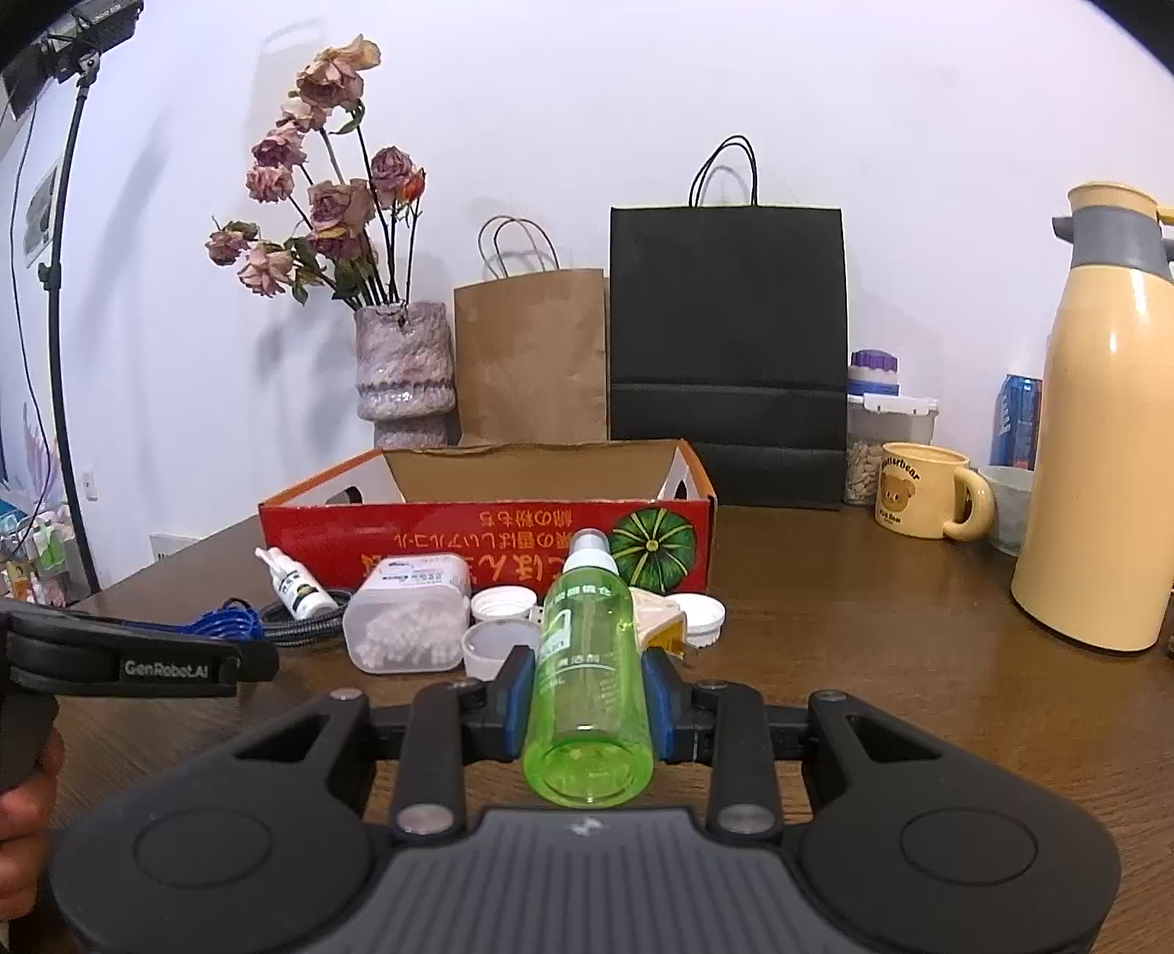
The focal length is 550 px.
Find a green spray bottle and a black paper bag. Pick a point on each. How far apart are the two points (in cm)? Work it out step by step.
Green spray bottle: at (588, 746), depth: about 10.2 cm
Black paper bag: at (727, 299), depth: about 51.5 cm
Offset in the image plane: about 31.3 cm
Depth offset = 51.5 - 10.2 = 41.3 cm
Distance = sqrt(offset in the image plane^2 + depth offset^2) = sqrt(31.3^2 + 41.3^2) = 51.8 cm
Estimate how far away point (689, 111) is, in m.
0.54
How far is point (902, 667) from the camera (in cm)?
26.1
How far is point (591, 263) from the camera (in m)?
0.64
